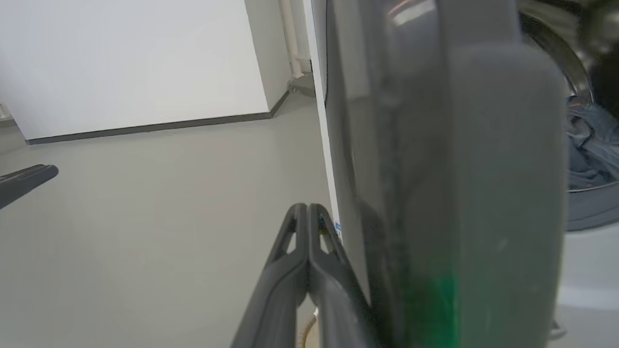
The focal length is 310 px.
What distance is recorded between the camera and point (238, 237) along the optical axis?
852 millimetres

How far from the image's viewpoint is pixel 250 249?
0.796 m

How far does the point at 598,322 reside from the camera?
0.302 metres

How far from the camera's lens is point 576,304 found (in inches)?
12.36

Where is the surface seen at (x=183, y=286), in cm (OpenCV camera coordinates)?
(-29.2, 26.0, 71.6)

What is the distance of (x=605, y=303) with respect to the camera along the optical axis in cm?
29.2

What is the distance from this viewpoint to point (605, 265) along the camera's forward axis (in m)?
0.294

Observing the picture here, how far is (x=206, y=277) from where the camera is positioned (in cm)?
73.3

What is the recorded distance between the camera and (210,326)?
61.3cm

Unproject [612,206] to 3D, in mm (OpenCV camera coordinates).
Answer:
(265, 29, 272)

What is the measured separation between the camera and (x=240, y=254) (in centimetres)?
78.5
